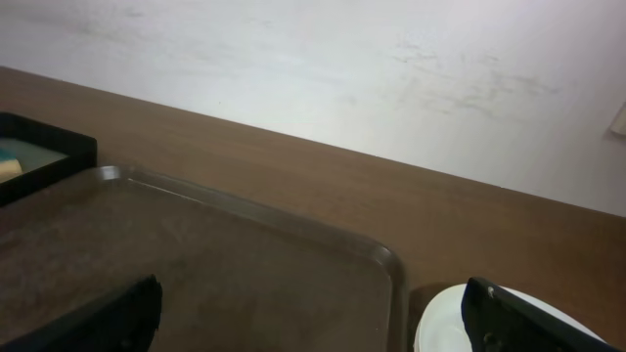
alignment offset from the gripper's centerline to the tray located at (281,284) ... 2.9cm left, 15.3cm down
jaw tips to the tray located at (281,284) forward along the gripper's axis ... 16.4cm
